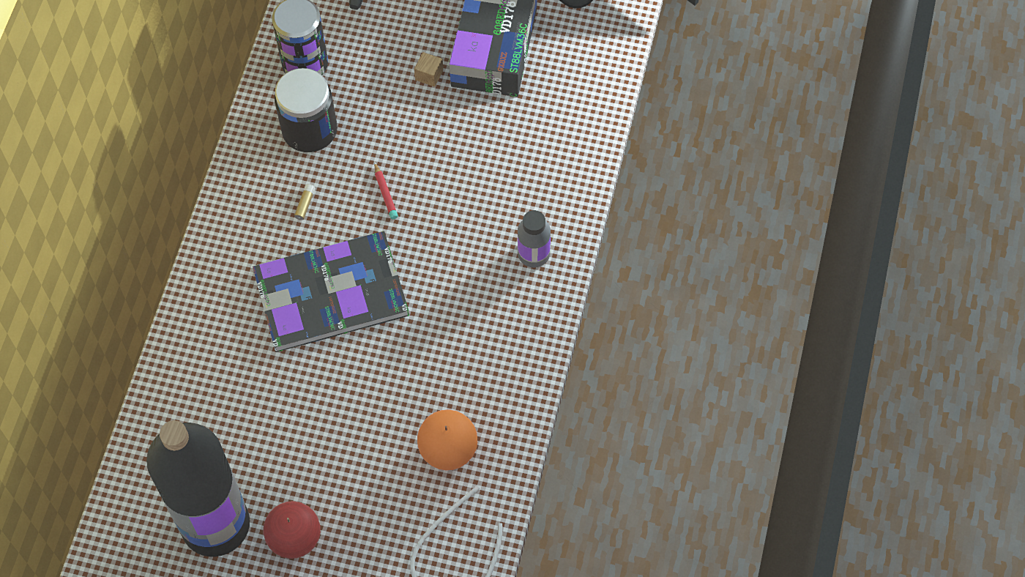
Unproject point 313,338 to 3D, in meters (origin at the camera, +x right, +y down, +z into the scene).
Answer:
(-0.263, 0.066, 2.486)

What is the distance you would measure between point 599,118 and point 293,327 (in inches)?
20.73

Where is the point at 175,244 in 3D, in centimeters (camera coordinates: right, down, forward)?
(-53.7, -6.9, 299.9)

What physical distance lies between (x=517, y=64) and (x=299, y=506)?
69.8cm

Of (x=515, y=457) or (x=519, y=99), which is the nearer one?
(x=515, y=457)

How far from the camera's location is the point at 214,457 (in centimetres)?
216.1

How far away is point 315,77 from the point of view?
2547 millimetres

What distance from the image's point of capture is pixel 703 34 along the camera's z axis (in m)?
3.632

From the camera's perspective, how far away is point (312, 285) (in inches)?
98.84

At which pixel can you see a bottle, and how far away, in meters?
[534,239], 2.473 meters

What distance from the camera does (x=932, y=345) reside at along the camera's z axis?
3.340m

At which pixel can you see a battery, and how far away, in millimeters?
(304, 202), 2569 millimeters

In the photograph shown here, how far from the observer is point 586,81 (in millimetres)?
2666

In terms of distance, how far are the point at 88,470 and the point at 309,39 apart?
745mm

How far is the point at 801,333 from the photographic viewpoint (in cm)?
335.2

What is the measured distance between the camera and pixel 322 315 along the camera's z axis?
8.173 feet

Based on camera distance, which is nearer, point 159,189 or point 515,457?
point 515,457

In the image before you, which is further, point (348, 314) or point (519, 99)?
point (519, 99)

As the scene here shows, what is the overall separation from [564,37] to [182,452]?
91.1 centimetres
